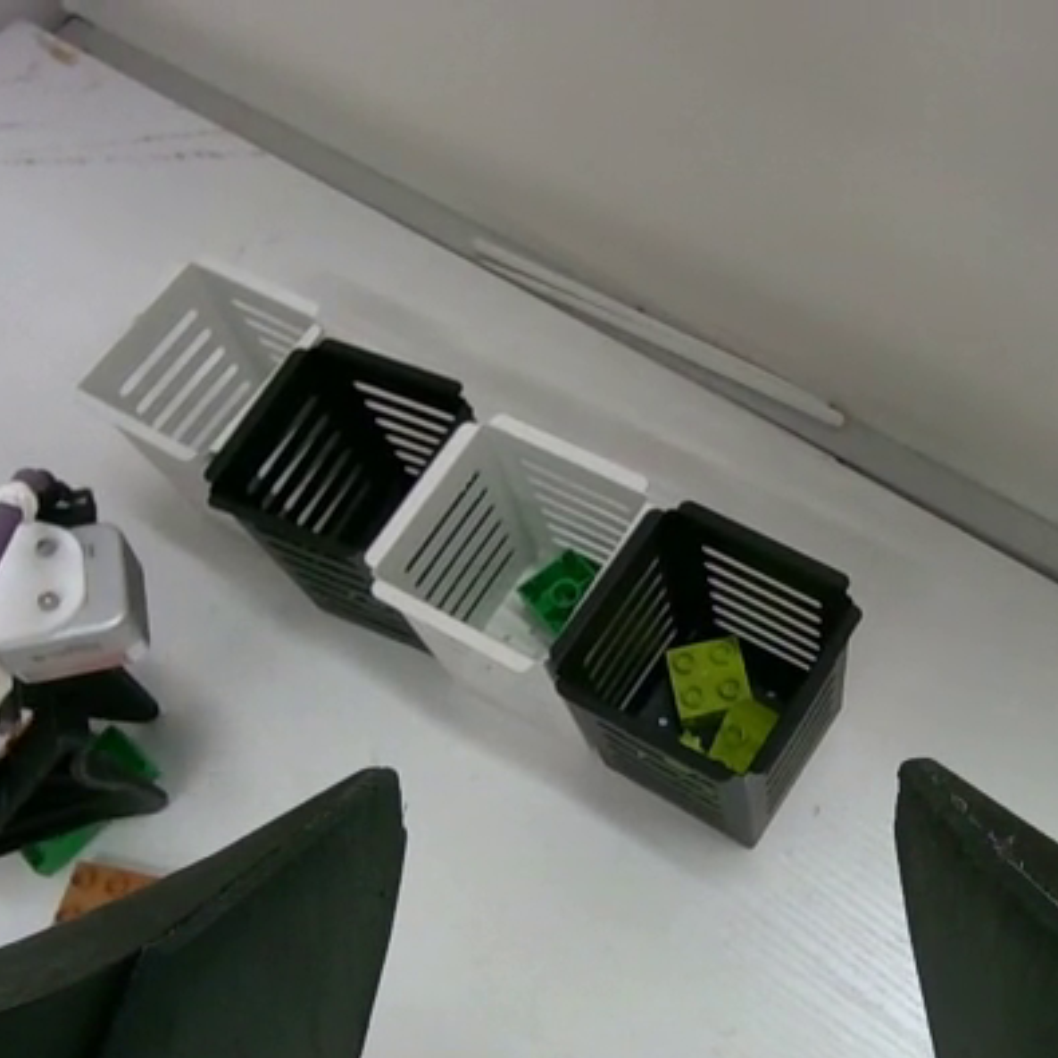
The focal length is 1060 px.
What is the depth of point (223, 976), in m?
0.091
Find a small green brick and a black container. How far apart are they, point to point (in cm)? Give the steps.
Small green brick: pixel (708, 670), depth: about 44.7 cm
Black container: pixel (344, 429), depth: about 46.6 cm
Gap in the image plane: about 19.2 cm
Depth gap = 46.6 - 44.7 = 1.9 cm
Distance = sqrt(gap in the image plane^2 + depth gap^2) = sqrt(19.2^2 + 1.9^2) = 19.3 cm
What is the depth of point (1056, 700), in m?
0.450
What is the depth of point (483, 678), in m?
0.434
